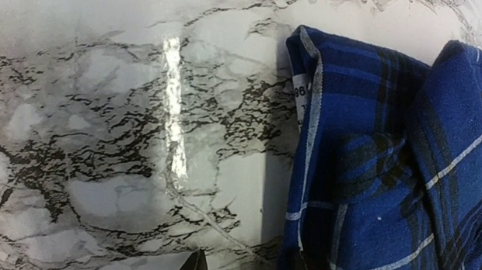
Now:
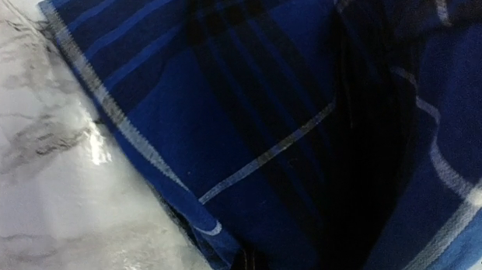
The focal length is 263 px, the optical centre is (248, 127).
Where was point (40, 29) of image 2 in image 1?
[255, 251]
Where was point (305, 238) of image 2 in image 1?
out of view
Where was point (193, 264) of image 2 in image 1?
out of view
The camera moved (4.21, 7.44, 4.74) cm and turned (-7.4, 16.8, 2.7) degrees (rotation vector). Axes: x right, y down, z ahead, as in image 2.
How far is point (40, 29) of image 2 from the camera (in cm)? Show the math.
Same point in image 1: (255, 251)
Lens distortion: too large to triangulate
Depth ≈ 6.4 cm
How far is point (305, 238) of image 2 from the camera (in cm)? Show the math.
Same point in image 1: out of view, so can't triangulate
Depth ≈ 10.9 cm
